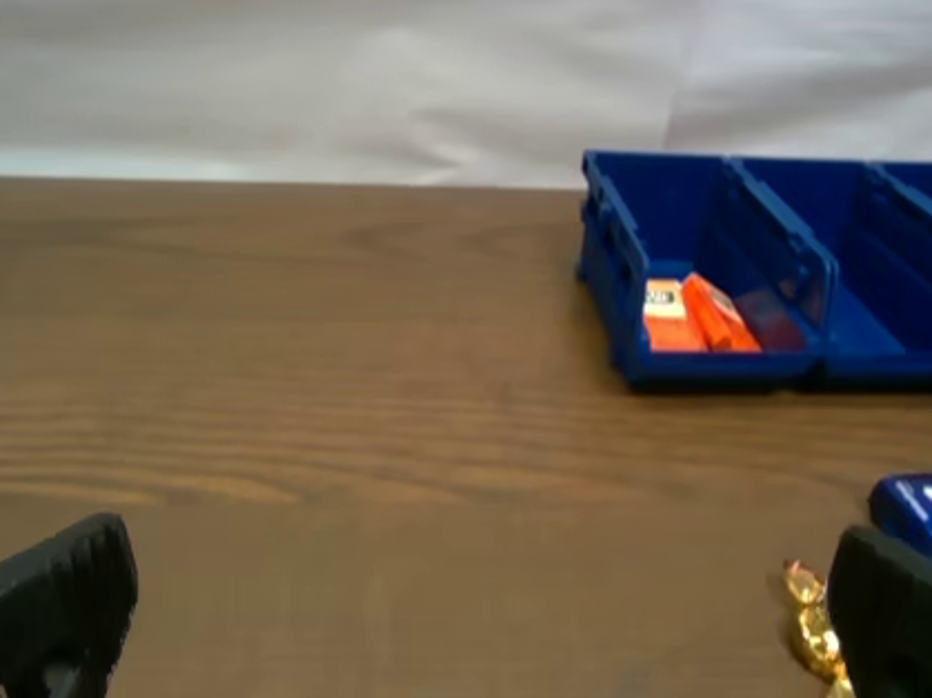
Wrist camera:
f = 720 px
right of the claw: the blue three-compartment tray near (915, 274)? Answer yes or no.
Yes
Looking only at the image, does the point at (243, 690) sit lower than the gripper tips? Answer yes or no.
Yes
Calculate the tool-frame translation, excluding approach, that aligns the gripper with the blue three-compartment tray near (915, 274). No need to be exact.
25 cm to the right, 11 cm down
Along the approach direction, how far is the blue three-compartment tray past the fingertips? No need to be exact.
34 cm
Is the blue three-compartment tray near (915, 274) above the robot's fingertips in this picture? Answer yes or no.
Yes
